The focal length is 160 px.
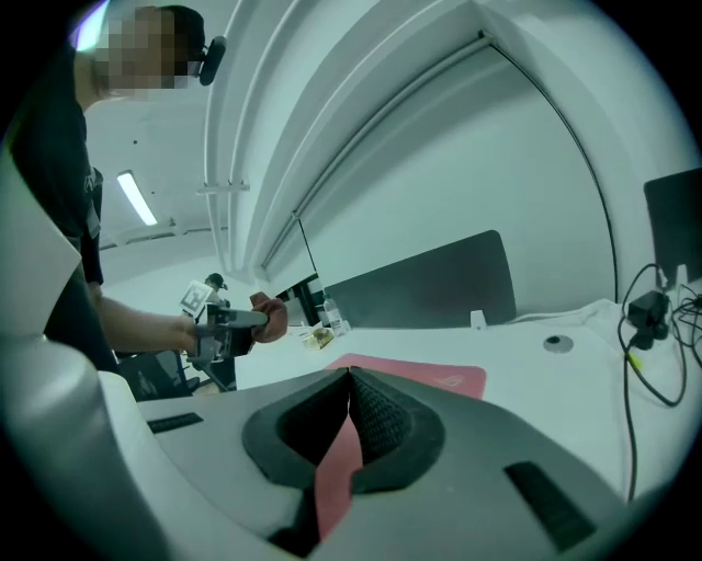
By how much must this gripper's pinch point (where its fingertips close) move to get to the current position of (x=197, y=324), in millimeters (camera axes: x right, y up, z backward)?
(-269, -24, -126)

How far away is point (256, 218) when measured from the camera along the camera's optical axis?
1.663m

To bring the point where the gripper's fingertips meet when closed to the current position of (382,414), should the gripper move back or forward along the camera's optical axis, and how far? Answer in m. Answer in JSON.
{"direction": "back", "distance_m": 0.036}

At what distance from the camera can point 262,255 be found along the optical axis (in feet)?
7.858

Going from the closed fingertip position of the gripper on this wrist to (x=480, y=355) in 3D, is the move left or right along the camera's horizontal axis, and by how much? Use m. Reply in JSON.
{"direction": "right", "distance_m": 0.293}

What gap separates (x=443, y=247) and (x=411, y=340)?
29.8 cm

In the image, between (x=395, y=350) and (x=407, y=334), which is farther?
(x=407, y=334)

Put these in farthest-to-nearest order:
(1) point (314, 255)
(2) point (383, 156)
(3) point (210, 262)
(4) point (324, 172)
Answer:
(3) point (210, 262)
(1) point (314, 255)
(4) point (324, 172)
(2) point (383, 156)

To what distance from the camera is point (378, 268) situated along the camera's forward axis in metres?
0.590

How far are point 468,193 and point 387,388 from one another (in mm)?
731

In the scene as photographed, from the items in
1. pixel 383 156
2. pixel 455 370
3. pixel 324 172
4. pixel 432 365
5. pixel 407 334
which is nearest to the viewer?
pixel 455 370

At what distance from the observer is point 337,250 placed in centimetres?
118.3

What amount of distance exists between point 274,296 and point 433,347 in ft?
9.131

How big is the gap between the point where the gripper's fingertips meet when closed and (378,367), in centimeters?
36.7

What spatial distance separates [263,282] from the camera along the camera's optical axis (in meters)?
2.740

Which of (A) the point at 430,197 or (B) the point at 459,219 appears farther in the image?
(A) the point at 430,197

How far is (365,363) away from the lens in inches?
18.27

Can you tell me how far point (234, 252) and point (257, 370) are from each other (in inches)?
94.07

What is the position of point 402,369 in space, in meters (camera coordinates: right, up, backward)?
(0.126, -0.214, -0.371)

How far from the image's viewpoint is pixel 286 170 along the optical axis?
1.089 metres

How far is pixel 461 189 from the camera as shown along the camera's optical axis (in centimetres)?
52.7

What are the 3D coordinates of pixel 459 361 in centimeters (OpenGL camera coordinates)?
(24.2, -17.6, -31.3)

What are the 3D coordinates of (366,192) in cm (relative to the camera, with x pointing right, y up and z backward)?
(9.1, 50.9, -86.4)

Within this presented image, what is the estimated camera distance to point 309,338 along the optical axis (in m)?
0.722

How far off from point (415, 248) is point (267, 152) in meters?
1.296

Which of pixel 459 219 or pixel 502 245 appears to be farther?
pixel 459 219

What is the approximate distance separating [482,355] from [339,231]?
3.401 ft
